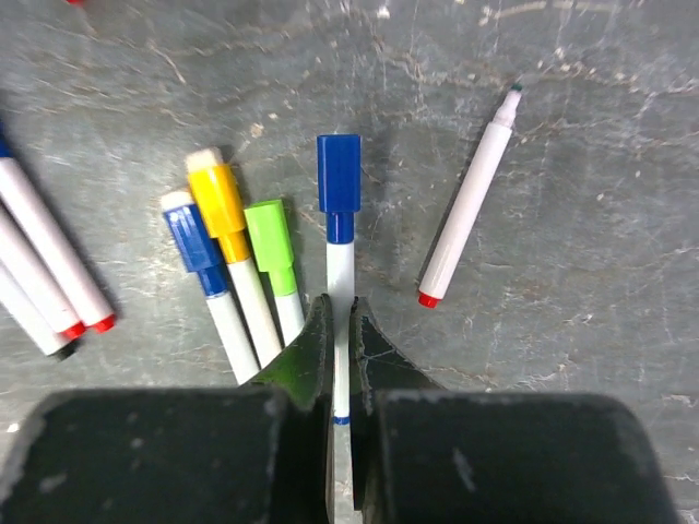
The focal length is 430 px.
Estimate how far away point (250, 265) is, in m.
0.16
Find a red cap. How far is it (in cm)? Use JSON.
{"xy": [426, 300], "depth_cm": 16.4}
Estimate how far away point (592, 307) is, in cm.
17.5
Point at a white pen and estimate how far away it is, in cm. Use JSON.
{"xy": [498, 131], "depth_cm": 14.9}
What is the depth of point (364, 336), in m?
0.11
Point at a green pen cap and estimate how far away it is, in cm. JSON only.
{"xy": [265, 218], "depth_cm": 14.9}
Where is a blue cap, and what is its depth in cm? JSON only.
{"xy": [339, 150], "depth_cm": 12.5}
